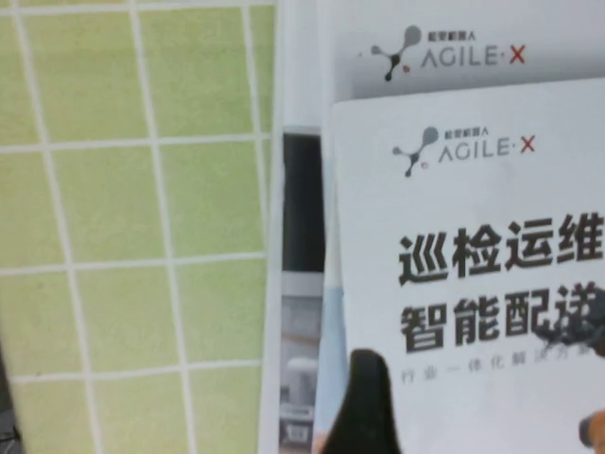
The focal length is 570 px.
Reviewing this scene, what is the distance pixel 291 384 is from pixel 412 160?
0.363ft

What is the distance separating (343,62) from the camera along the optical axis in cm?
21.8

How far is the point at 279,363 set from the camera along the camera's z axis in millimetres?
250

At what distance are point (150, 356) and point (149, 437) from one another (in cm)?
4.1

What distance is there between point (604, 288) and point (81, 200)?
0.710 feet

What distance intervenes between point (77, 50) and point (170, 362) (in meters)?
0.14

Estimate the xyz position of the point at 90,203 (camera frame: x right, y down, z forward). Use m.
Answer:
(-0.086, -0.013, 0.240)

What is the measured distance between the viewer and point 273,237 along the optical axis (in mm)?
238

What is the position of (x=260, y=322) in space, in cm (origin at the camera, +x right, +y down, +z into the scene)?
(-1.6, 3.9, 25.5)

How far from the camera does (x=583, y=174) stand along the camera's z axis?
0.22 metres

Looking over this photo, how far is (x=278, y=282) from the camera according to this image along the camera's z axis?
9.49 inches

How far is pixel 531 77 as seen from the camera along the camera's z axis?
0.717ft

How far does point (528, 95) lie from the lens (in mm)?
213

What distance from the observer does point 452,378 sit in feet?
0.77

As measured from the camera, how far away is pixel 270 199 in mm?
243

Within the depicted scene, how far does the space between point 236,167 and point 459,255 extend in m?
0.10

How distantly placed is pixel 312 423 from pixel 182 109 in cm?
14.6

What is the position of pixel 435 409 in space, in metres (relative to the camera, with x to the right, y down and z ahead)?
(0.058, 0.072, 0.237)
